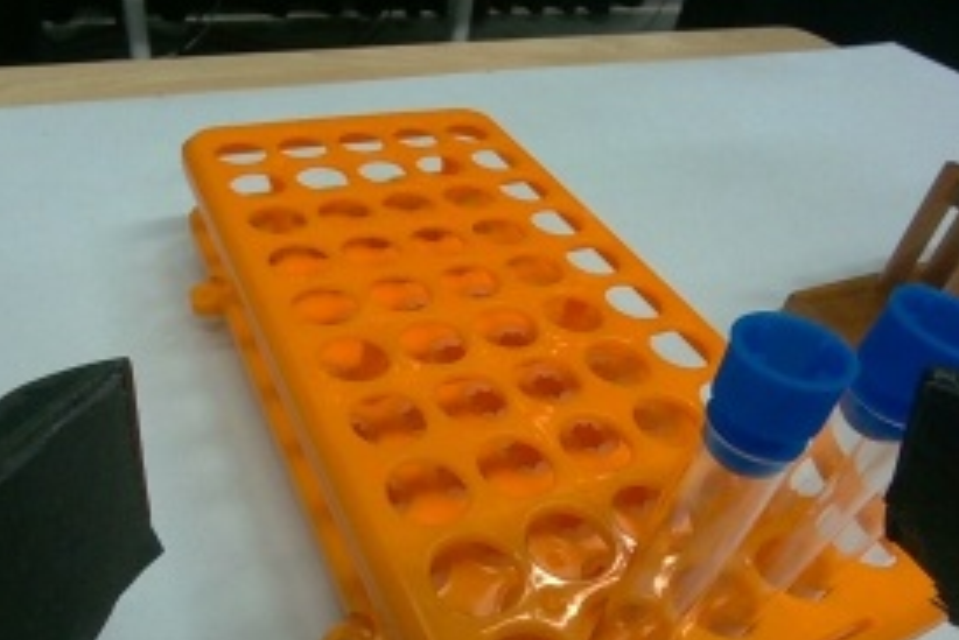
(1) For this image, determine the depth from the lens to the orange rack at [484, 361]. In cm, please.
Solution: 20.0 cm
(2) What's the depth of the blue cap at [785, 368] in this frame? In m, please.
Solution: 0.103 m
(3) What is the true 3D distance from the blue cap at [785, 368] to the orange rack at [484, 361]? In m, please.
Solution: 0.104 m
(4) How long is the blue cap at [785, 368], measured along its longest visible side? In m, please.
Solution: 0.022 m
